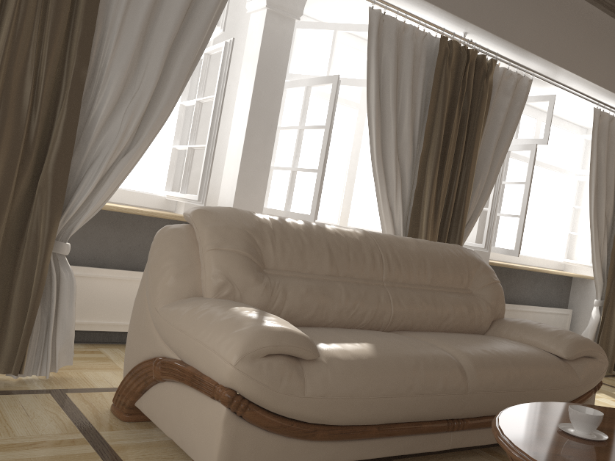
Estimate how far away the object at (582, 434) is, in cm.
200.9
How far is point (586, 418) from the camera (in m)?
1.978
